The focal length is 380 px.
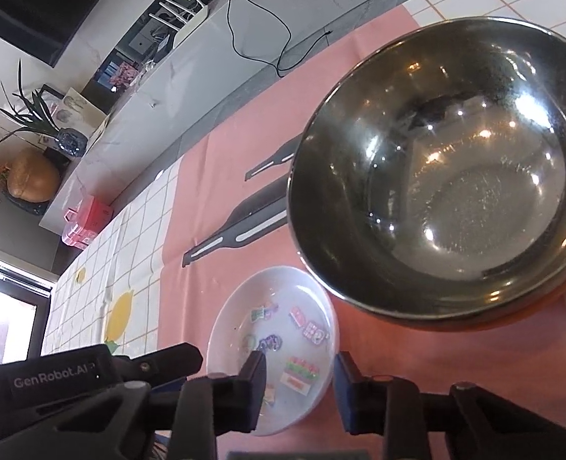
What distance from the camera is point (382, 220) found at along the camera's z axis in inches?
5.92

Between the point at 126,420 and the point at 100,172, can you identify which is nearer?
the point at 126,420

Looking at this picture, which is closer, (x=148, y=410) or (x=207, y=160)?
(x=148, y=410)

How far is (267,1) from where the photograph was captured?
1.130 metres

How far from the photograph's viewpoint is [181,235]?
342 mm

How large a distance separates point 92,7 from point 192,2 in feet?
1.374

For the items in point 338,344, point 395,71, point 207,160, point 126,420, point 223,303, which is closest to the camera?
point 126,420

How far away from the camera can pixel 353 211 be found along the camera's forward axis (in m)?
0.151

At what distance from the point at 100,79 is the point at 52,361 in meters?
1.869

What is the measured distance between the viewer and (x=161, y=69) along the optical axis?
53.26 inches

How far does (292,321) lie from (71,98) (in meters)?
1.902

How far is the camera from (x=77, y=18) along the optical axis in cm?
122.5

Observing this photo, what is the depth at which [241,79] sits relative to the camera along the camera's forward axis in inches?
55.45

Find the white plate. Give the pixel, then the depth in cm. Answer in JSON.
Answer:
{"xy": [275, 313], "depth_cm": 22.0}

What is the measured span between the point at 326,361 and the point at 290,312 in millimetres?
41

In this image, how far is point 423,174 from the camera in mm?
148

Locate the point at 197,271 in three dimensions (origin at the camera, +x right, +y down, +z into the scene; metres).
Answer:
(-0.069, 0.033, 0.302)

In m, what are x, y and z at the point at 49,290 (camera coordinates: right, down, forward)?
(-1.643, 0.375, 2.266)
